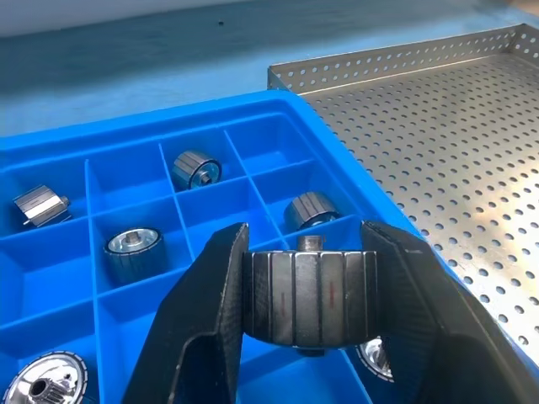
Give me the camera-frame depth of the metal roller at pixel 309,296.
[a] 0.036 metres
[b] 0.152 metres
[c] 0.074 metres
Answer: [c]
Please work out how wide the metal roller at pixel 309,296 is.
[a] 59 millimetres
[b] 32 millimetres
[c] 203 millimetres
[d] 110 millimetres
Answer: [b]
